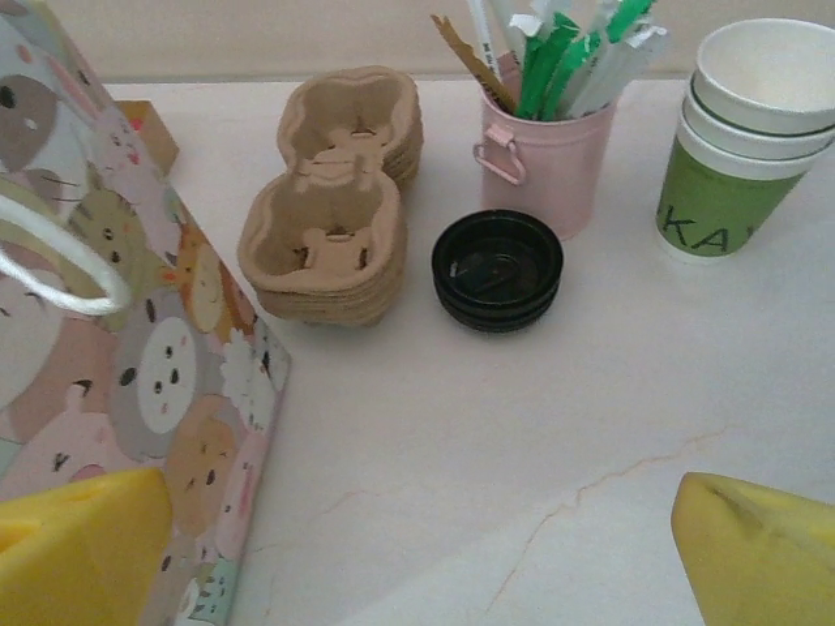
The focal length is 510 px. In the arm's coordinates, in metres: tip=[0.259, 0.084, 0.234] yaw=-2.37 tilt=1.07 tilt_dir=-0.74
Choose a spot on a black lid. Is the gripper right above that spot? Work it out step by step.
Black lid: pixel (496, 270)
Spot straight below the gripper: (460, 607)
Gap right in the picture ≈ 0.035 m
Gap up in the picture ≈ 0.209 m
Picture right, in the arm's axes = (cos(yaw), sin(yaw)) = (cos(-2.37), sin(-2.37)) = (-0.717, -0.697)
Picture up, in the arm's axes = (-sin(yaw), cos(yaw)) = (0.697, -0.717)
Move = gap right · picture right + gap up · picture up = 0.035 · (-0.717, -0.697) + 0.209 · (0.697, -0.717) = (0.121, -0.174) m
Target = tip + move = (0.259, 0.084) + (0.121, -0.174) = (0.380, -0.090) m
Distance to move = √(0.121² + (-0.174)²) = 0.212 m
Lined up (within 0.02 m)? 0.212 ≥ 0.02, so no
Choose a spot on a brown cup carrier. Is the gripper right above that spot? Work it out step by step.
Brown cup carrier: pixel (341, 201)
Spot straight below the gripper: (460, 607)
Gap right in the picture ≈ -0.073 m
Gap up in the picture ≈ 0.248 m
Picture right, in the arm's axes = (cos(yaw), sin(yaw)) = (cos(-2.37), sin(-2.37)) = (-0.717, -0.697)
Picture up, in the arm's axes = (-sin(yaw), cos(yaw)) = (0.697, -0.717)
Move = gap right · picture right + gap up · picture up = -0.073 · (-0.717, -0.697) + 0.248 · (0.697, -0.717) = (0.225, -0.127) m
Target = tip + move = (0.259, 0.084) + (0.225, -0.127) = (0.484, -0.043) m
Distance to move = √(0.225² + (-0.127)²) = 0.258 m
Lined up (within 0.02 m)? 0.258 ≥ 0.02, so no
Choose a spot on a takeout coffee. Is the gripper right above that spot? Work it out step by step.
Takeout coffee: pixel (744, 137)
Spot straight below the gripper: (460, 607)
Gap right in the picture ≈ 0.170 m
Gap up in the picture ≈ 0.214 m
Picture right, in the arm's axes = (cos(yaw), sin(yaw)) = (cos(-2.37), sin(-2.37)) = (-0.717, -0.697)
Picture up, in the arm's axes = (-sin(yaw), cos(yaw)) = (0.697, -0.717)
Move = gap right · picture right + gap up · picture up = 0.170 · (-0.717, -0.697) + 0.214 · (0.697, -0.717) = (0.027, -0.272) m
Target = tip + move = (0.259, 0.084) + (0.027, -0.272) = (0.286, -0.188) m
Distance to move = √(0.027² + (-0.272)²) = 0.273 m
Lined up (within 0.02 m)? 0.273 ≥ 0.02, so no
